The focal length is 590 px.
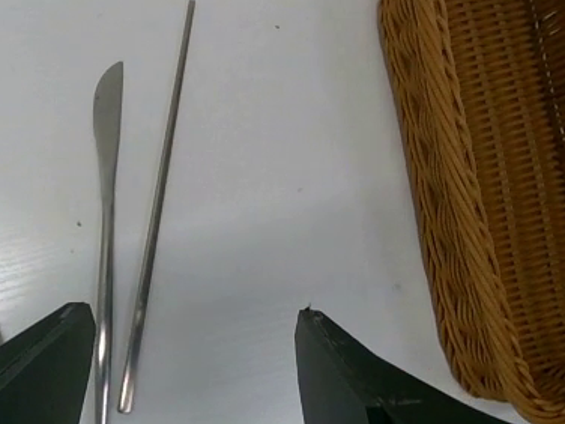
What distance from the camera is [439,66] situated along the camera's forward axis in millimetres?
326

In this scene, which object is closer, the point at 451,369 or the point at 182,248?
the point at 182,248

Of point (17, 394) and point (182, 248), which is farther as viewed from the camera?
point (182, 248)

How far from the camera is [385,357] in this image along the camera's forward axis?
1.187 ft

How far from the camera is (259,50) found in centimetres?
35.6

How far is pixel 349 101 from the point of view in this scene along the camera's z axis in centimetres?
37.5

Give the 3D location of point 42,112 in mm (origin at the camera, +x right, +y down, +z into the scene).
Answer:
(-126, -53, 303)

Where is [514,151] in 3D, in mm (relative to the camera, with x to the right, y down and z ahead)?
(151, -39, 411)

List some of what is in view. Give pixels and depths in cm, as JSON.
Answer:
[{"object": "silver metal knife", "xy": [105, 188], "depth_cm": 30.9}]

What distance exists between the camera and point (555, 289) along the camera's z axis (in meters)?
0.41

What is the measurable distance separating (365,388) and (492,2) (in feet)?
1.27

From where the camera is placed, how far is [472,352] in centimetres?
35.4

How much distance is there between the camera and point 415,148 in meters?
0.37

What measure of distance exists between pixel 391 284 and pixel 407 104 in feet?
0.36

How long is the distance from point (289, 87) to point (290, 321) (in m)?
0.14

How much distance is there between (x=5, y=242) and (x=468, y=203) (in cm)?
24.1

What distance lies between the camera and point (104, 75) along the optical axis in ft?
1.04

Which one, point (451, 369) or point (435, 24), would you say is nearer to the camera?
point (435, 24)
